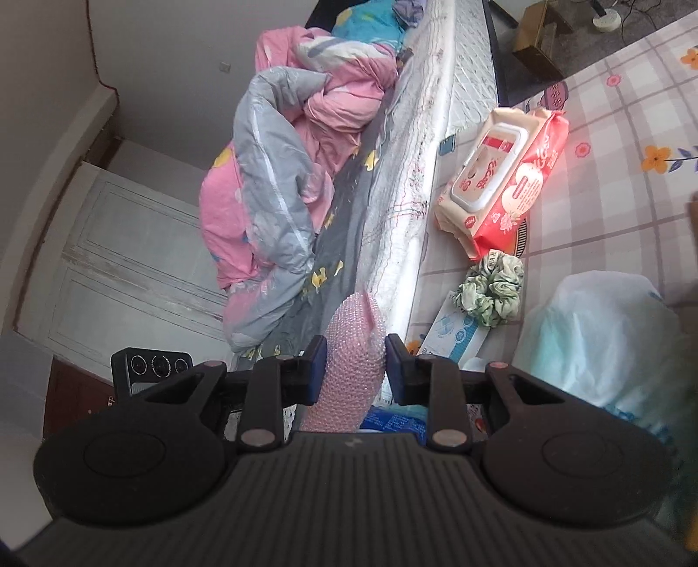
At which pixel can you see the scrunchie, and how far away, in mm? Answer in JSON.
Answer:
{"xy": [493, 292], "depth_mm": 302}

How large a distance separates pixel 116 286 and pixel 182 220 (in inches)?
35.16

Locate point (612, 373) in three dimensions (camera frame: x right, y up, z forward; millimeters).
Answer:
(135, -55, 124)

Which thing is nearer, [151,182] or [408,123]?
[408,123]

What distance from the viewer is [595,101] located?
261 millimetres

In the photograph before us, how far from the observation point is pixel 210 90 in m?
2.26

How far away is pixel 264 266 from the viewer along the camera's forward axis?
124.6 cm

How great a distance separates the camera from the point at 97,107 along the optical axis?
2156mm

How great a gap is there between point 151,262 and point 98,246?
583mm

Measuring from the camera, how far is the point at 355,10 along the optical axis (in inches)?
40.15

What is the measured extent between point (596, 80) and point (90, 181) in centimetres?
356.5

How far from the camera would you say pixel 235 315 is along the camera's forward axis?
1179mm

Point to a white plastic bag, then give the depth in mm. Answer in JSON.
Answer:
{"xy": [601, 331], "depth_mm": 140}

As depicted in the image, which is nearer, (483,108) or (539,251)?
(539,251)

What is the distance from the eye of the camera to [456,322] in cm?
34.6

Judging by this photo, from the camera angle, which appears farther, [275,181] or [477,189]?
[275,181]

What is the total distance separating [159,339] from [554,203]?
9.854ft

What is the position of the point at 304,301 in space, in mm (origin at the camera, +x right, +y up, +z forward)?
(-140, -90, 900)

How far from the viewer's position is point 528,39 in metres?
0.82
